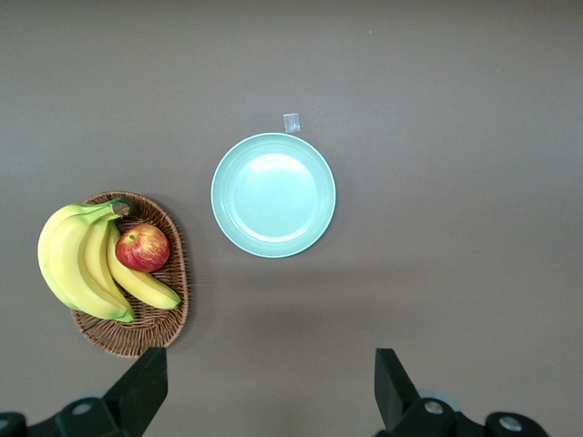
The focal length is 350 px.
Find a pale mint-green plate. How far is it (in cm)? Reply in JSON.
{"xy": [274, 188], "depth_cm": 57.3}
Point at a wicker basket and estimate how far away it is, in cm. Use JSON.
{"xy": [157, 327], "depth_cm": 60.5}
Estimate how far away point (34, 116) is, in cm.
59.0
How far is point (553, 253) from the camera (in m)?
0.564
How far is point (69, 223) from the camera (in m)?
0.495
